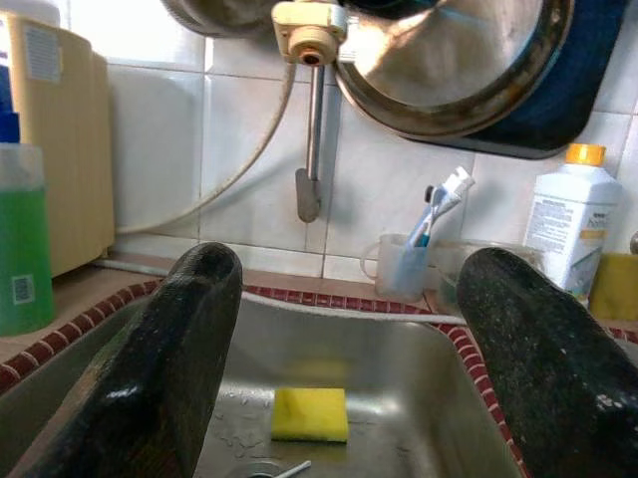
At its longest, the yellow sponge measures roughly 9 cm.
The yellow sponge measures 6 cm across.
